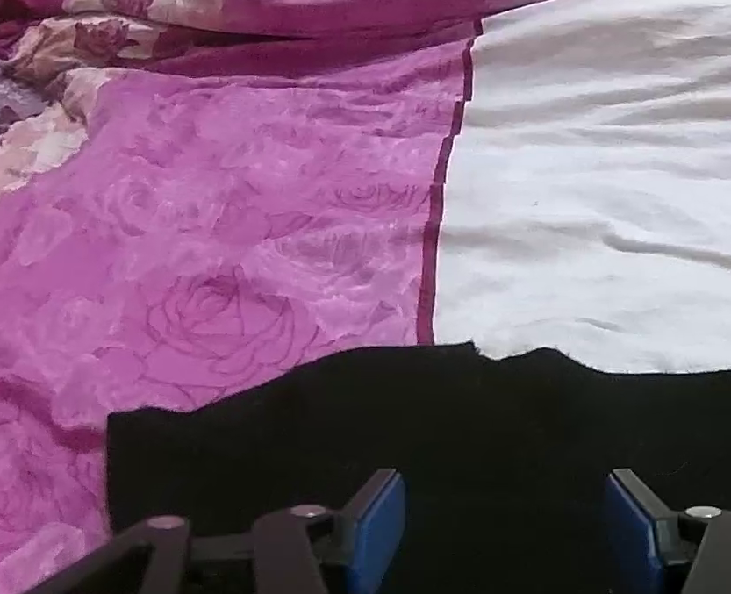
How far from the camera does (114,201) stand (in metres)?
0.442

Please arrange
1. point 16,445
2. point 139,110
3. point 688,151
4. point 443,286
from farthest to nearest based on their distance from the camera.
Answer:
point 139,110 → point 688,151 → point 443,286 → point 16,445

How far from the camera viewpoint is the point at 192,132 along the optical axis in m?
0.575

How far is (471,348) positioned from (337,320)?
0.241ft

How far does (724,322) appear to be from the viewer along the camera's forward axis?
30.8cm

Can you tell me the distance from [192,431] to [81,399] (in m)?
0.069

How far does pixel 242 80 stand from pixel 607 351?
52.4cm

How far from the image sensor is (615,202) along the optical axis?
41.4 centimetres

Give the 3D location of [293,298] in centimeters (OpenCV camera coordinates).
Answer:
(-3.9, 0.1, 35.1)

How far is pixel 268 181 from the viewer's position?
479 mm

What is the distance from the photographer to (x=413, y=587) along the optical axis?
192 millimetres

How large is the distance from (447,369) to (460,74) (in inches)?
15.86

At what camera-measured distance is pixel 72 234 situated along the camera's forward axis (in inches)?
15.95

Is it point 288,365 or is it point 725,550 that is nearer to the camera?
point 725,550

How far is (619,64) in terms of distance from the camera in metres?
0.533

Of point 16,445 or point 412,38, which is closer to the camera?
point 16,445

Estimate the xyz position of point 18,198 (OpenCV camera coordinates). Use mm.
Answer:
(-303, -85, 502)

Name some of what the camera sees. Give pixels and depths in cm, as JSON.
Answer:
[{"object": "bedspread", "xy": [627, 180], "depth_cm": 43.6}]
